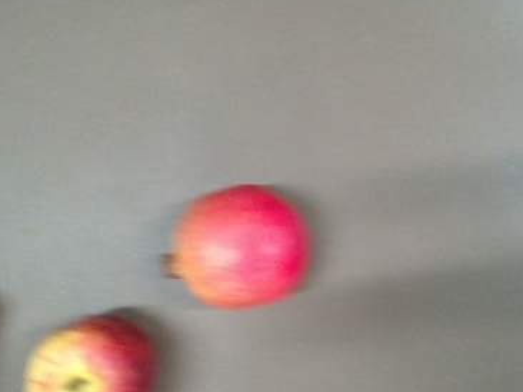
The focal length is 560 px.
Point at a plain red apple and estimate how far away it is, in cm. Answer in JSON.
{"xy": [102, 356], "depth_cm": 31.1}
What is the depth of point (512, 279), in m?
0.371
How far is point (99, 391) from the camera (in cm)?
31.0
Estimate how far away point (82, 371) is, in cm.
31.0
